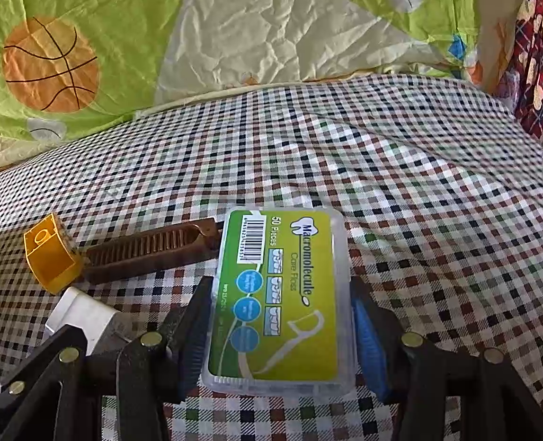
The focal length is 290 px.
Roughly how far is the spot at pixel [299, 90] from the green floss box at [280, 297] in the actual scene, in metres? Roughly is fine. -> 0.31 m
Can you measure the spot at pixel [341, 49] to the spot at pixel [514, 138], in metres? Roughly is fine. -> 0.25 m
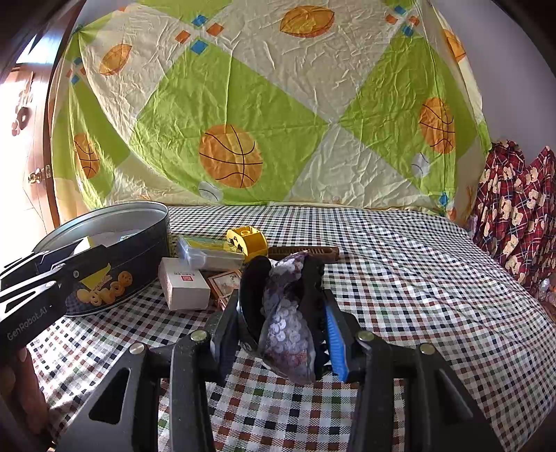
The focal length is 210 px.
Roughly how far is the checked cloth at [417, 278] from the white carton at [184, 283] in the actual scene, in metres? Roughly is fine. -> 0.28 m
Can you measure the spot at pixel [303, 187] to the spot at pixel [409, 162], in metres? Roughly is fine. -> 0.29 m
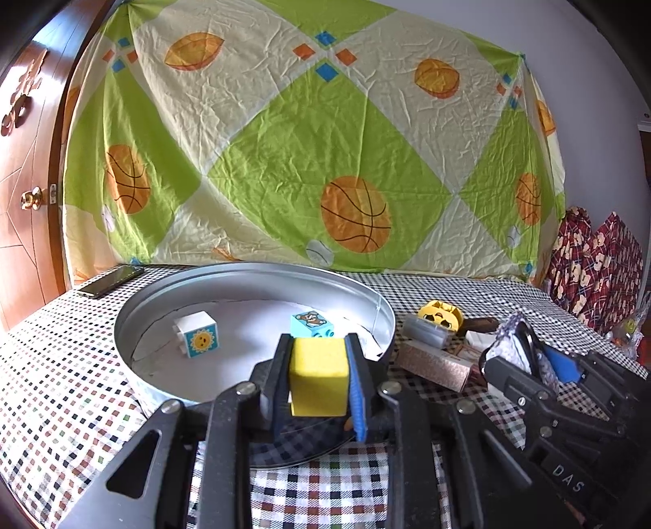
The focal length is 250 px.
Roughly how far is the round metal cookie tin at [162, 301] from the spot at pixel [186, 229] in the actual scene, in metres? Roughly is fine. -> 0.27 m
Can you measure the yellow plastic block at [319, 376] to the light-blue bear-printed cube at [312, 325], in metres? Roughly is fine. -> 0.16 m
